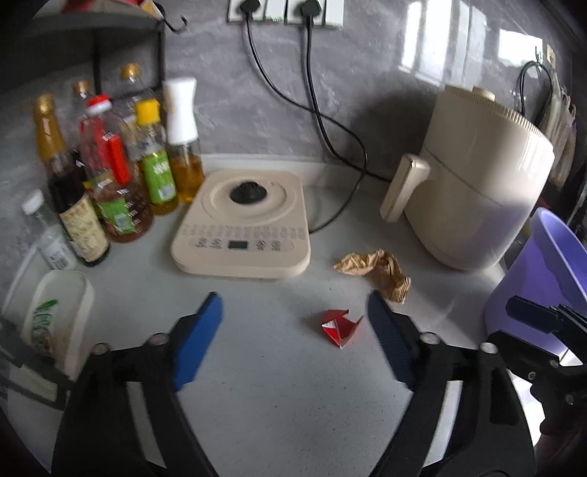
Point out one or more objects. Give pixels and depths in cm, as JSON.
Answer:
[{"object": "counter", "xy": [279, 396], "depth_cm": 16.3}, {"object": "red wrapper", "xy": [340, 327], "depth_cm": 21.7}]

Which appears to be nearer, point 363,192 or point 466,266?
point 466,266

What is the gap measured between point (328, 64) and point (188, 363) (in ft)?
1.32

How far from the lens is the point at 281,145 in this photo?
0.38 metres

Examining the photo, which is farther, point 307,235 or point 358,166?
point 358,166

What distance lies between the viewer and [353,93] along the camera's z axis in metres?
0.32

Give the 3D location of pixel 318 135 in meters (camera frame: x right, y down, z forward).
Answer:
(0.046, -0.180, 0.373)

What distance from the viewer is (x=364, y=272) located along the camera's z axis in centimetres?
25.6

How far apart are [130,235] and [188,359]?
0.952 feet

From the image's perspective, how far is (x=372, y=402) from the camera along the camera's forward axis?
0.16m

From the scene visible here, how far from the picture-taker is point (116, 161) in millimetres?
204

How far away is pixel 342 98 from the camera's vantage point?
12.81 inches

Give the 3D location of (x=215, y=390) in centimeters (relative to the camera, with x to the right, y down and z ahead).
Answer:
(-7.0, 13.9, 16.0)

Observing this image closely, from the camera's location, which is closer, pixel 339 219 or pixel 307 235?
pixel 307 235

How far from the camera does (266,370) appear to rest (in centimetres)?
18.2

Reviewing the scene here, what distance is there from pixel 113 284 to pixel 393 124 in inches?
20.47

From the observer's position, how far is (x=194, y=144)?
317 mm

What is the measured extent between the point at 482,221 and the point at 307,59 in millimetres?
348
